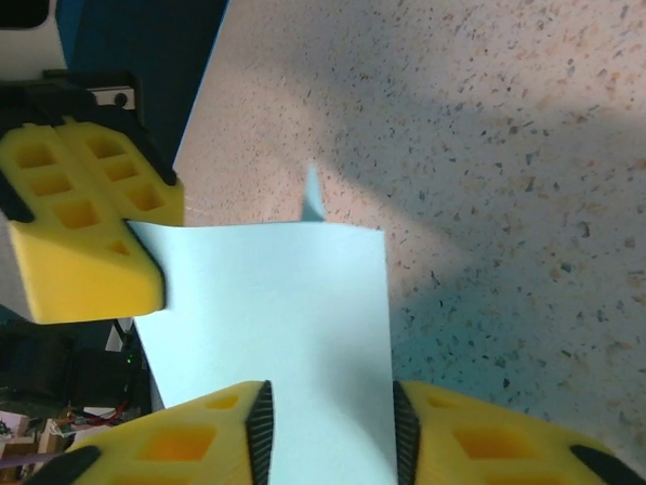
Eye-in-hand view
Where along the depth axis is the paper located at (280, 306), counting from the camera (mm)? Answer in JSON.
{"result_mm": 94}

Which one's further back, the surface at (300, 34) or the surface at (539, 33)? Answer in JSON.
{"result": "surface at (300, 34)"}

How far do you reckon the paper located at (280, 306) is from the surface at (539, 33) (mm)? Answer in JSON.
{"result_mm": 119}

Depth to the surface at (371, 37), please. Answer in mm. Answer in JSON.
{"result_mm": 224}

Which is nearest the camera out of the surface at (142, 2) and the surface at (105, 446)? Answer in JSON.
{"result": "surface at (105, 446)"}

